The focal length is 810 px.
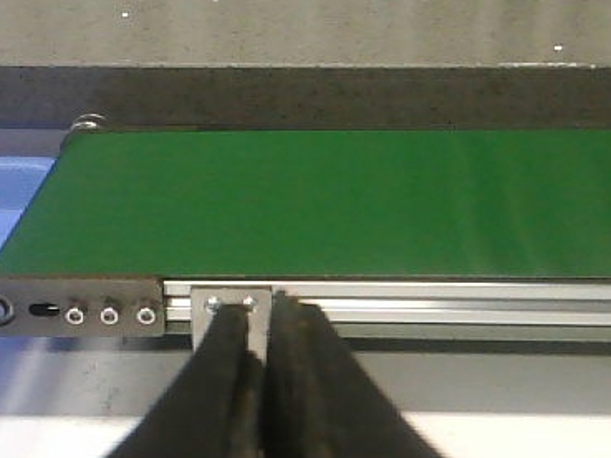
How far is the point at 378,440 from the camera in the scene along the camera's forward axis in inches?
3.21

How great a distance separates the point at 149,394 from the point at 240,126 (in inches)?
7.75

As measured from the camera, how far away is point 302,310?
11.5 cm

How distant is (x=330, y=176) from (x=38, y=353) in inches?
6.62

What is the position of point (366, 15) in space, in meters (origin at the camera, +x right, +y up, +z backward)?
(0.045, 0.157, -0.591)

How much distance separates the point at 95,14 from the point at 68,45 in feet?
0.26

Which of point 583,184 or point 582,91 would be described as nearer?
point 583,184

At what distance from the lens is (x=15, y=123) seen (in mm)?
509

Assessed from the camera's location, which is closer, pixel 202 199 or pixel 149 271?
pixel 149 271

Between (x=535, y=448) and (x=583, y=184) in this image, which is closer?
(x=535, y=448)

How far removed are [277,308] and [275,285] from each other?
214 millimetres

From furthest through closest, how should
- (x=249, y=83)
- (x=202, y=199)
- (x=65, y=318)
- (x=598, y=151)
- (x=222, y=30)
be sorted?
(x=222, y=30) > (x=249, y=83) > (x=598, y=151) > (x=202, y=199) > (x=65, y=318)

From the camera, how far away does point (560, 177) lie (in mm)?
413

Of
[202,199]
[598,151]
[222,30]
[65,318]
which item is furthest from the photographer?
[222,30]

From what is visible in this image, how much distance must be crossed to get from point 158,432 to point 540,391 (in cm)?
32.9

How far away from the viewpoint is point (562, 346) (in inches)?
15.98

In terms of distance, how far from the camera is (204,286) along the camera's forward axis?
332 millimetres

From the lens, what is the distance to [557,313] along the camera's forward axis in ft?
1.12

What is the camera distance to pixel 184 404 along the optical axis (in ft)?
0.29

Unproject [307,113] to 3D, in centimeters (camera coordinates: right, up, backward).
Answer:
(0.1, 7.3, -50.6)

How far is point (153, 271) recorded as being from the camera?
33.6 cm

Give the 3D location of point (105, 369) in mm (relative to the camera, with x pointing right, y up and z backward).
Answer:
(-96, -67, -390)
